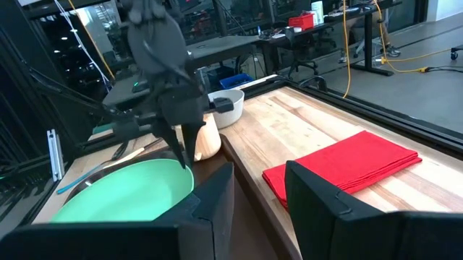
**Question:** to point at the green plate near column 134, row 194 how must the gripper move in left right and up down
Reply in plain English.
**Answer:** The planar move that aligns the end effector with the green plate is 21.3 cm left and 22.5 cm down.

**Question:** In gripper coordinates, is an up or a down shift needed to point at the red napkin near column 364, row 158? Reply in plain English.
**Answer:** To aim directly at the red napkin near column 364, row 158, the end effector must shift, in its own frame, down.

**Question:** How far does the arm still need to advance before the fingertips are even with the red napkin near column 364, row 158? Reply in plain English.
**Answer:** The gripper's remaining advance to be level with the red napkin is 24.8 cm.

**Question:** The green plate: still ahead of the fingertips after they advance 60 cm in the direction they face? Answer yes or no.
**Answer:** No

